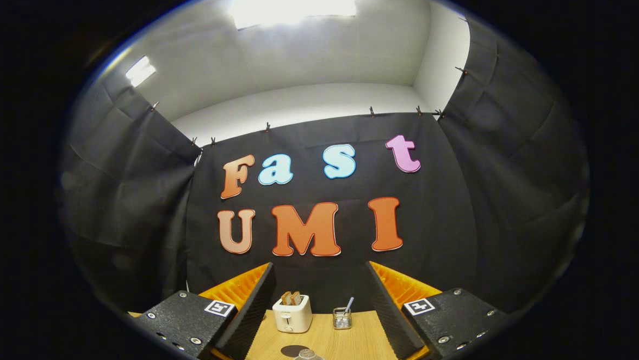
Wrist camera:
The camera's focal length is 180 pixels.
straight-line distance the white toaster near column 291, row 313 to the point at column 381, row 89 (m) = 2.60
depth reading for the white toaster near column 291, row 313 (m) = 0.45
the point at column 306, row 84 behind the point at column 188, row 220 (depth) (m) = 1.10
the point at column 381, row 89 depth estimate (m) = 1.96
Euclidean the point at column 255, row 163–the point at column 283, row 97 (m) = 1.38
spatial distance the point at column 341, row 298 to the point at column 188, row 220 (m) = 1.19
